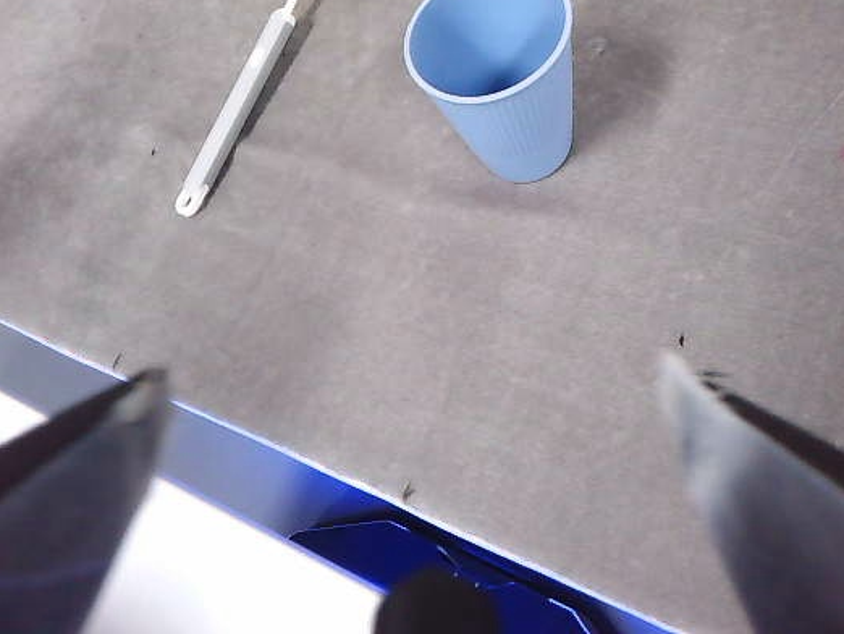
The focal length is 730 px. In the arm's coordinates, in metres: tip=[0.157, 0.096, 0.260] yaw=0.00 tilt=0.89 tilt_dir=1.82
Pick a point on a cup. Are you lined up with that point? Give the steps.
Cup: at (487, 42)
Where the gripper would land, going straight down: (568, 535)
Offset right in the picture ≈ -0.017 m
Offset up in the picture ≈ 0.253 m
Picture right, in the arm's axes = (cos(yaw), sin(yaw)) = (cos(0.00), sin(0.00)) = (1.000, 0.000)
Picture up, in the arm's axes = (-sin(yaw), cos(yaw)) = (0.000, 1.000)
Move = offset right × picture right + offset up × picture up = -0.017 × (1.000, 0.000) + 0.253 × (0.000, 1.000) = (-0.017, 0.253) m
Goal = tip + move = (0.157, 0.096) + (-0.017, 0.253) = (0.140, 0.349) m
Distance to move = √((-0.017)² + 0.253²) = 0.254 m
Lined up (within 0.02 m)? 0.254 ≥ 0.02, so no
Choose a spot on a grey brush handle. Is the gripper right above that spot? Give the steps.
Grey brush handle: at (272, 39)
Where the gripper would land, going straight down: (568, 535)
Offset right in the picture ≈ -0.183 m
Offset up in the picture ≈ 0.338 m
Picture right, in the arm's axes = (cos(yaw), sin(yaw)) = (cos(0.00), sin(0.00)) = (1.000, 0.000)
Picture up, in the arm's axes = (-sin(yaw), cos(yaw)) = (0.000, 1.000)
Move = offset right × picture right + offset up × picture up = -0.183 × (1.000, 0.000) + 0.338 × (0.000, 1.000) = (-0.183, 0.338) m
Goal = tip + move = (0.157, 0.096) + (-0.183, 0.338) = (-0.026, 0.434) m
Distance to move = √((-0.183)² + 0.338²) = 0.384 m
Lined up (within 0.02 m)? 0.384 ≥ 0.02, so no
